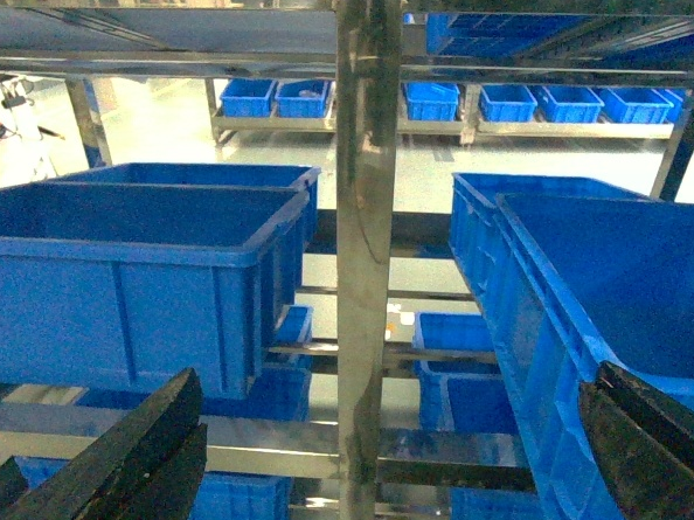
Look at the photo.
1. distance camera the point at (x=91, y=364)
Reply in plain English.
Estimated at 494mm.
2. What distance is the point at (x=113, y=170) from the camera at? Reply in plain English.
That's 1041mm.
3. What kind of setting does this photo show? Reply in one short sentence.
It shows metal shelving racks holding plastic bins.
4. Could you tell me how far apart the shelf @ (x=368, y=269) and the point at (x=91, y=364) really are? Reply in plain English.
About 336mm, straight-line.
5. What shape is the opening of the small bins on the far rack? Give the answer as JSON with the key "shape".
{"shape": "rectangular"}
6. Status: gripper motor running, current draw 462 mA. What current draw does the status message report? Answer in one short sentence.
The reported current draw is 462 mA.
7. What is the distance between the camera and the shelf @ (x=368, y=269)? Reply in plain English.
Close to 338mm.
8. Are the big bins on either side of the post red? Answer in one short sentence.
No, the big bins on either side of the post are blue.
